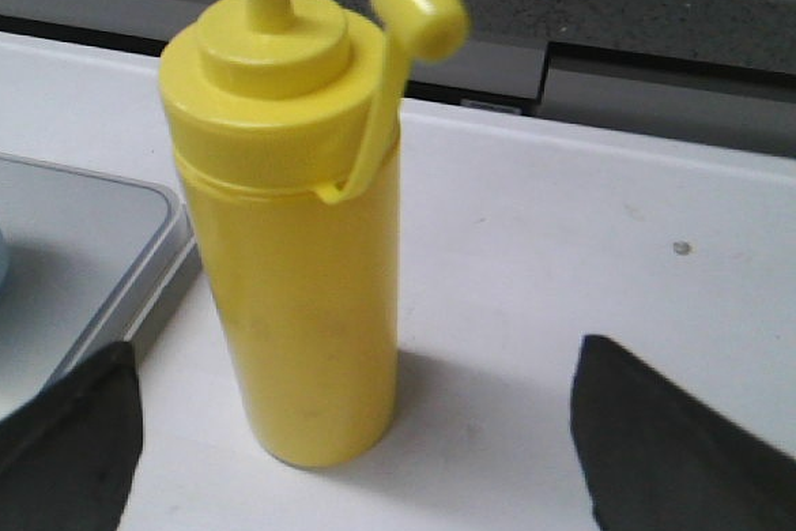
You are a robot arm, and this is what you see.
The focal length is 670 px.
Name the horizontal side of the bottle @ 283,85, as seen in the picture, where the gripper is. right
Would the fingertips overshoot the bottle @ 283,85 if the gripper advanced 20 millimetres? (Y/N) N
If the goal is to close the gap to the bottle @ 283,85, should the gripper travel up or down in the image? up
